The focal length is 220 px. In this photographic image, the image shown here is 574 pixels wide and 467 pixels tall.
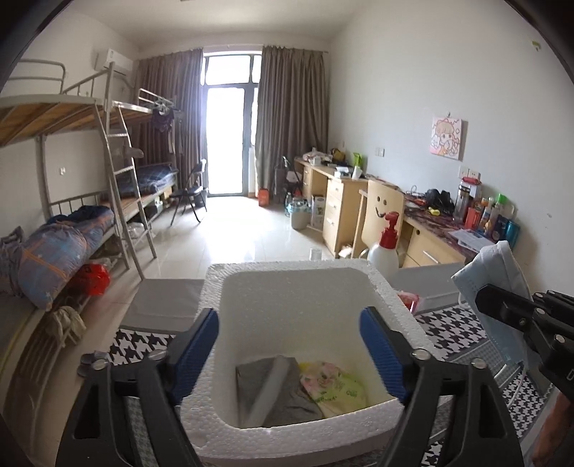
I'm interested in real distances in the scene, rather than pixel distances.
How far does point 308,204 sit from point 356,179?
88.7 centimetres

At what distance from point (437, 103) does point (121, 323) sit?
203.9 centimetres

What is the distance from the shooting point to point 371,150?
84.68 inches

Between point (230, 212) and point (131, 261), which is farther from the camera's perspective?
point (230, 212)

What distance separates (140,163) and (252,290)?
13.001 ft

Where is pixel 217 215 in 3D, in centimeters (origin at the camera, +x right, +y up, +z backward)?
(-98.4, 47.8, -292.3)

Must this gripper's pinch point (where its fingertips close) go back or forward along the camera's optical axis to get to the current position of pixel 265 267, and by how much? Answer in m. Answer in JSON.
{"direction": "forward", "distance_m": 0.083}

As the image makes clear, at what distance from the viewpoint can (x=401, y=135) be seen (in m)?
1.615

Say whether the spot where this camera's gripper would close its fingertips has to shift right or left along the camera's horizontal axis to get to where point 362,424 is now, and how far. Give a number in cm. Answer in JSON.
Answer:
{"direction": "right", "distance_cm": 3.9}

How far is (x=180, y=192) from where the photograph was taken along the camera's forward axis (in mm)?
2580

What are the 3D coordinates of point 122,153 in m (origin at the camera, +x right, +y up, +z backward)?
(-1.410, 0.820, -1.344)

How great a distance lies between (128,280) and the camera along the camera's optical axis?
1.503m

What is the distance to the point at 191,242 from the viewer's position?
7.188 feet

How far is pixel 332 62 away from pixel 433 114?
2.581 meters

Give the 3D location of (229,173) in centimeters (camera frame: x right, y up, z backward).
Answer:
(-101.6, 131.1, -355.6)

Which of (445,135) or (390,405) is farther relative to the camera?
(445,135)

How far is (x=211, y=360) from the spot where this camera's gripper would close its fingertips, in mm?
59

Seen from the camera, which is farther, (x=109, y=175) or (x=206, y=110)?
(x=206, y=110)

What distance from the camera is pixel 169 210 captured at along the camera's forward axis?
2.992 m

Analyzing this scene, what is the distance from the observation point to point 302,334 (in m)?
0.244

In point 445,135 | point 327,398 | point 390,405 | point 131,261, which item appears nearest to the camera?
point 390,405

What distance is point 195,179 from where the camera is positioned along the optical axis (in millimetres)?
2881

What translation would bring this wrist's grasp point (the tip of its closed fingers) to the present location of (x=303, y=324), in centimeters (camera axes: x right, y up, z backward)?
(1.7, -4.9, -10.8)

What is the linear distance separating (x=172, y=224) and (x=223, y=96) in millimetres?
2264

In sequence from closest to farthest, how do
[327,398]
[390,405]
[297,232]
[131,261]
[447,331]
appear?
[390,405]
[327,398]
[447,331]
[131,261]
[297,232]

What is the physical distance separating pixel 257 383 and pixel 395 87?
2376 mm

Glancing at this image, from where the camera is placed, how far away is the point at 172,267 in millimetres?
1763
